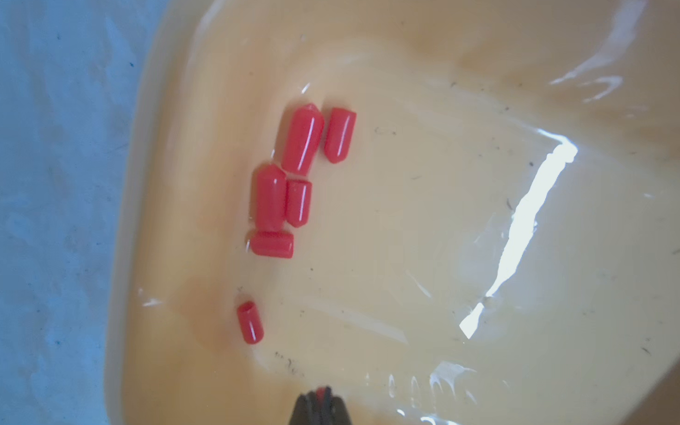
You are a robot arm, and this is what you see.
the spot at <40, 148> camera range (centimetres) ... 12.0
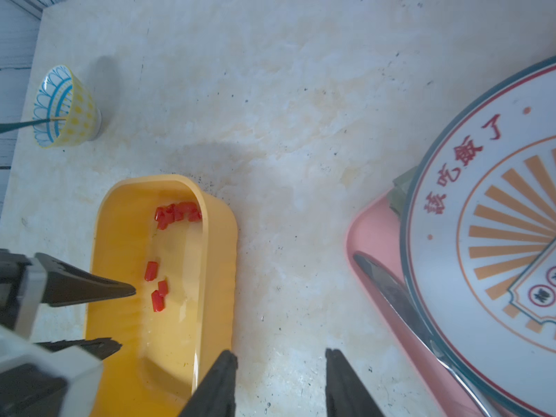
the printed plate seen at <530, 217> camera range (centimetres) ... 14.6
